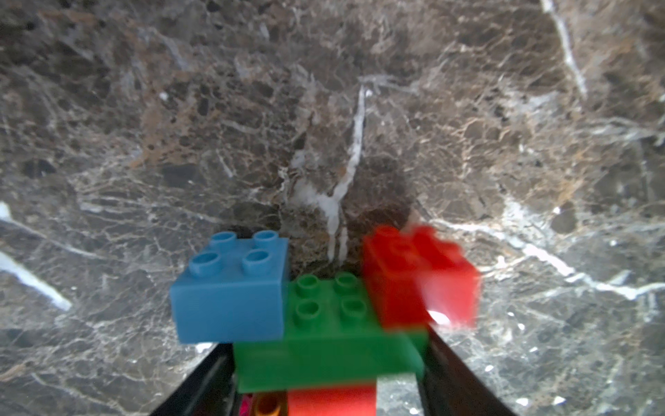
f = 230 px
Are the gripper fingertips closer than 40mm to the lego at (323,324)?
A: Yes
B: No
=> A: Yes
